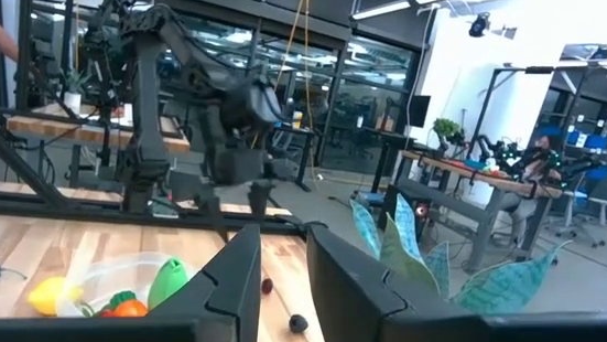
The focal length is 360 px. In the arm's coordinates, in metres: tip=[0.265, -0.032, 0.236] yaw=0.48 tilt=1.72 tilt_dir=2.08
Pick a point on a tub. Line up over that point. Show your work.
Tub: at (123, 281)
Spot straight below the gripper: below the image
Gap right in the image ≈ -0.153 m
Gap up in the image ≈ 0.342 m
Image right, in the arm's axes = (cos(yaw), sin(yaw)) = (cos(0.48), sin(0.48)) = (0.887, 0.462)
Image up, in the arm's axes = (-sin(yaw), cos(yaw)) = (-0.462, 0.887)
Move = gap right × image right + gap up × image up = -0.153 × (0.887, 0.462) + 0.342 × (-0.462, 0.887) = (-0.294, 0.233) m
Goal = tip + move = (0.265, -0.032) + (-0.294, 0.233) = (-0.029, 0.201) m
Distance to move = √((-0.294)² + 0.233²) = 0.375 m
Lined up to begin with (within 0.02 m)? 0.375 ≥ 0.02, so no
